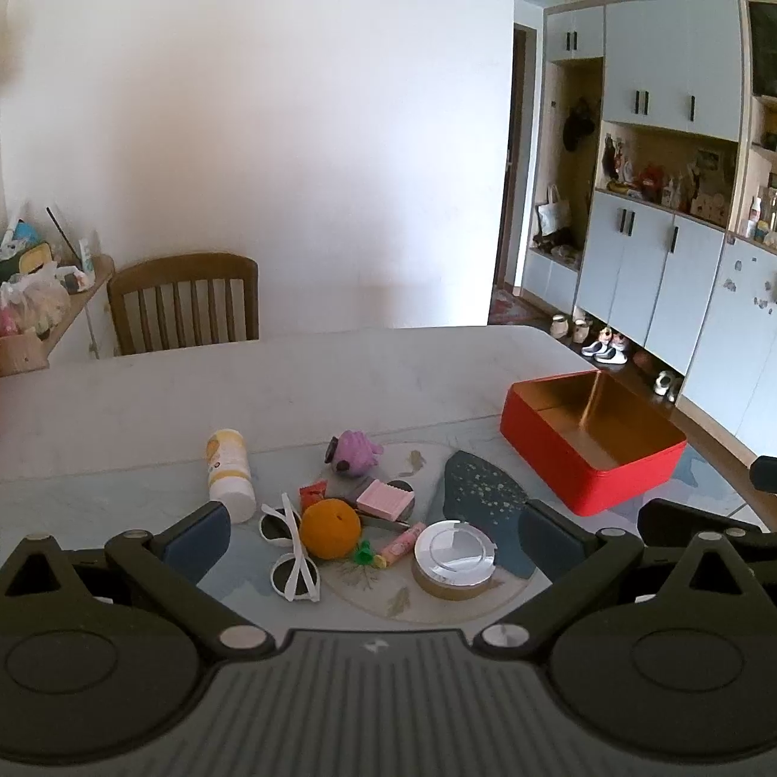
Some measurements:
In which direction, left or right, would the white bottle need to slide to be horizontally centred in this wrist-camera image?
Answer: Right
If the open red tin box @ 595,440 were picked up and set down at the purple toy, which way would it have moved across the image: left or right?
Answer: Left
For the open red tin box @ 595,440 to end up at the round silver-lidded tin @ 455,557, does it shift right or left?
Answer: Left
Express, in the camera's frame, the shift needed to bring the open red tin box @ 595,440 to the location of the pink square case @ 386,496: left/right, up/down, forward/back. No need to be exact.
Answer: 30cm to the left, 4cm down, 15cm back
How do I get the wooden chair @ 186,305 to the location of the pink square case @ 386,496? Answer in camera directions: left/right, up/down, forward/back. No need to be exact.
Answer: 57cm to the right, 37cm down, 80cm back
